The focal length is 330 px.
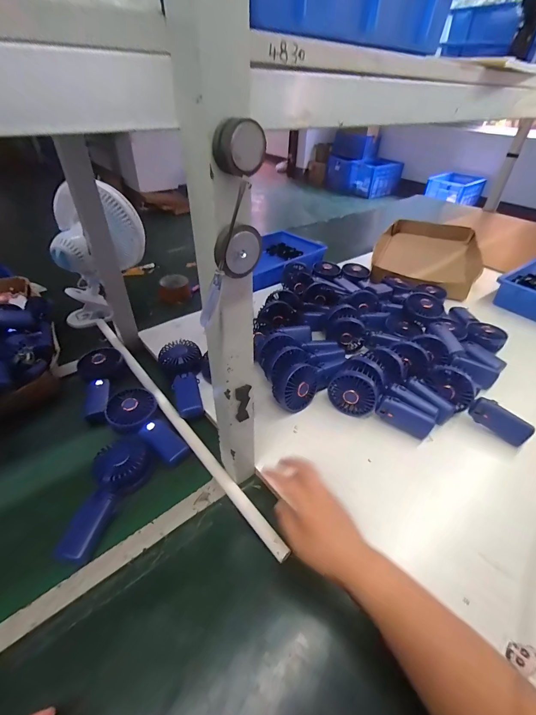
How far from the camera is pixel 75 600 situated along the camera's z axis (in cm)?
39.4

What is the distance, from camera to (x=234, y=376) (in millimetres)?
373

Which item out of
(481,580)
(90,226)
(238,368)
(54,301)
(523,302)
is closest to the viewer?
(238,368)

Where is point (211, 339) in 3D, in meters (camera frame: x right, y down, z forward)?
(-0.060, -0.019, 0.350)

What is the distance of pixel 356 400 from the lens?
1.914 ft

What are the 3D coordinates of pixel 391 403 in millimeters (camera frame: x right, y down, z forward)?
(213, 80, 572)

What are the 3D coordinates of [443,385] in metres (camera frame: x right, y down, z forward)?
(0.324, 0.052, 0.610)

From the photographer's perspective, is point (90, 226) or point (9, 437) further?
point (90, 226)

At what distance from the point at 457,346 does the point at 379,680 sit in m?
0.583

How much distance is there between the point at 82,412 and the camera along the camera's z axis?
24.06 inches

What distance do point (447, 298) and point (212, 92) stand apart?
947 mm

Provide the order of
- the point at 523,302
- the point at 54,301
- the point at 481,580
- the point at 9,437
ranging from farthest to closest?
the point at 523,302 → the point at 54,301 → the point at 9,437 → the point at 481,580

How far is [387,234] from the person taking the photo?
4.322 feet

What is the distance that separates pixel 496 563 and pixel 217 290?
1.624 feet

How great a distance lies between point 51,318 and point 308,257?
71.8 cm

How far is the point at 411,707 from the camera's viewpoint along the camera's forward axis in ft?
1.099

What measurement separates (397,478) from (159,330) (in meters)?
0.584

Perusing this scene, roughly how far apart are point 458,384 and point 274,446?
0.350 metres

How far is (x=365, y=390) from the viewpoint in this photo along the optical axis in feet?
1.878

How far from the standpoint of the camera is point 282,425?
1.951 ft

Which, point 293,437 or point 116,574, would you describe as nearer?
point 116,574

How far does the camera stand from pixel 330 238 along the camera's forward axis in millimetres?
1595
